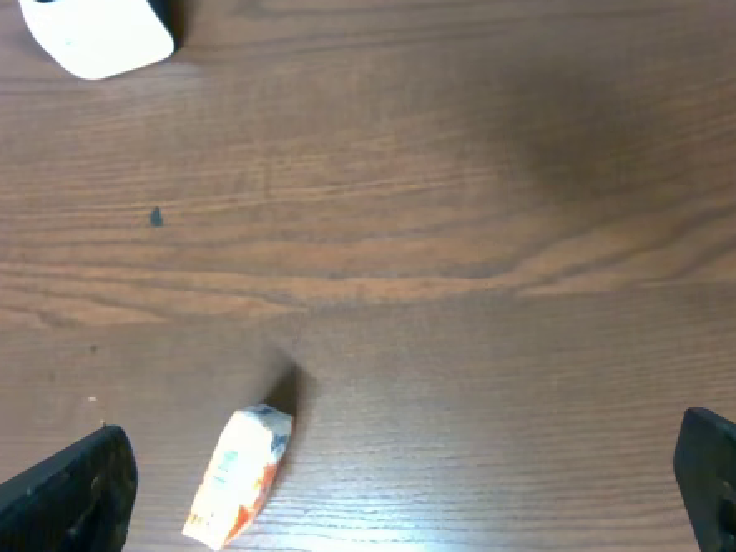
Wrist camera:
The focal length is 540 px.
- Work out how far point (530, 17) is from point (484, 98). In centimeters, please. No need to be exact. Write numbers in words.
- Seven centimetres.
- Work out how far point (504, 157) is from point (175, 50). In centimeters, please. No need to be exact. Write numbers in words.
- Twenty-seven centimetres.
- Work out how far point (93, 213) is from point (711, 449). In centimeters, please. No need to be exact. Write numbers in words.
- Forty-three centimetres.
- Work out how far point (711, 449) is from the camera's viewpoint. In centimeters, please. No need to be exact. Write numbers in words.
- Eight centimetres.
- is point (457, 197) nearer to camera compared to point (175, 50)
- Yes.
